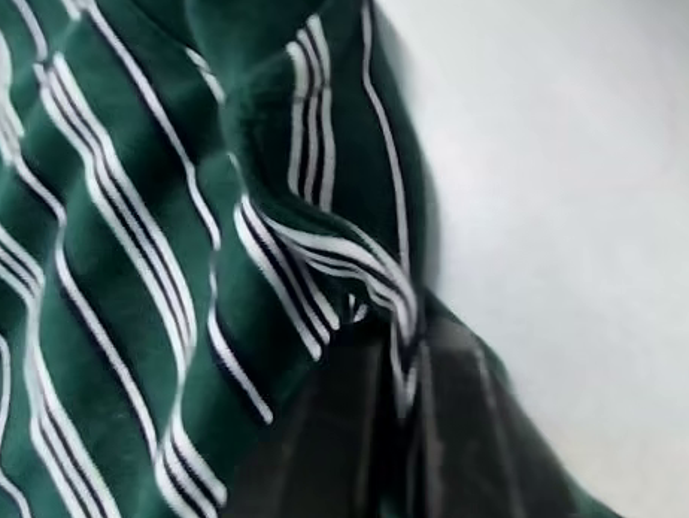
* **farther from camera (the point at x=200, y=191 vs the point at x=618, y=302):** The point at x=200, y=191
* **spatial distance the point at x=618, y=284 to the point at x=388, y=375:** 0.053m
* **the point at x=618, y=284 camera depth:** 0.087m
* **the point at x=388, y=375 vs the point at x=579, y=129 nearer camera:** The point at x=388, y=375
